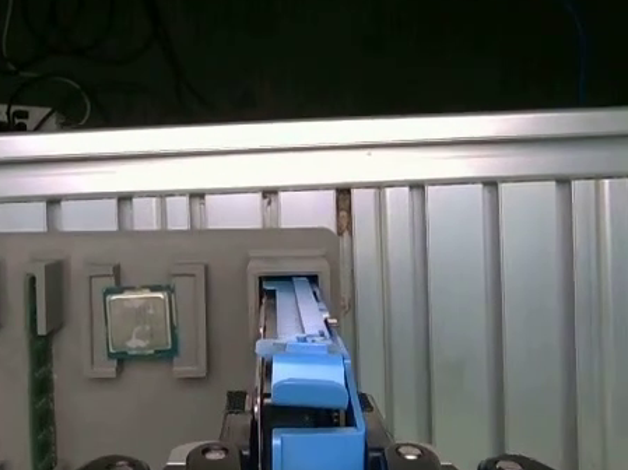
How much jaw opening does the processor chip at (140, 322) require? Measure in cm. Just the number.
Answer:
3.5
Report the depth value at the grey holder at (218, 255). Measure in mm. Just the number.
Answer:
292
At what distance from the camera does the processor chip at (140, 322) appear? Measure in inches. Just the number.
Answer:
11.1
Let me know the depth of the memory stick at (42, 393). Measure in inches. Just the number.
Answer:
11.2
